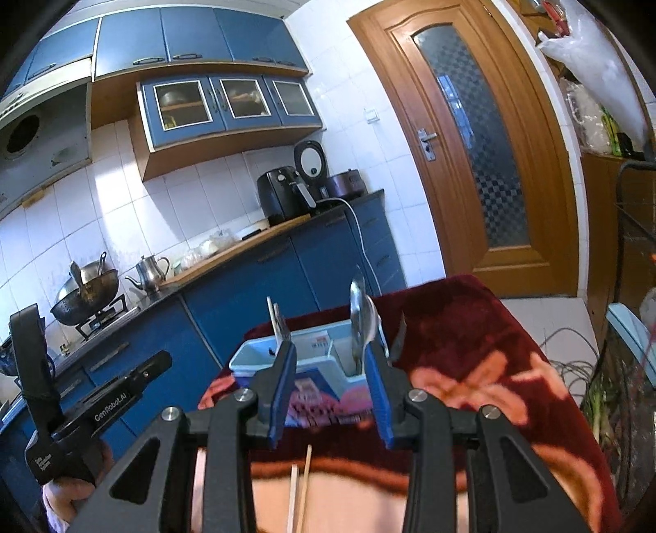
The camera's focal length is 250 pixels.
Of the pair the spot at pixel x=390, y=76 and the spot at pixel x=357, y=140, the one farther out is the spot at pixel x=357, y=140.
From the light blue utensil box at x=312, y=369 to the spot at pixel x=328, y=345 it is 0.077 metres.
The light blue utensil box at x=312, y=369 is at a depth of 0.234 metres.
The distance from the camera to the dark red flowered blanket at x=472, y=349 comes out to 0.304 metres.
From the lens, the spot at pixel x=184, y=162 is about 0.998 metres away.
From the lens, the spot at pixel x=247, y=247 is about 0.776 metres away.
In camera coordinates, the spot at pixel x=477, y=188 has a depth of 1.066 metres.
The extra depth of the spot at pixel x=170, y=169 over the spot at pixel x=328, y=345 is 0.662 metres.
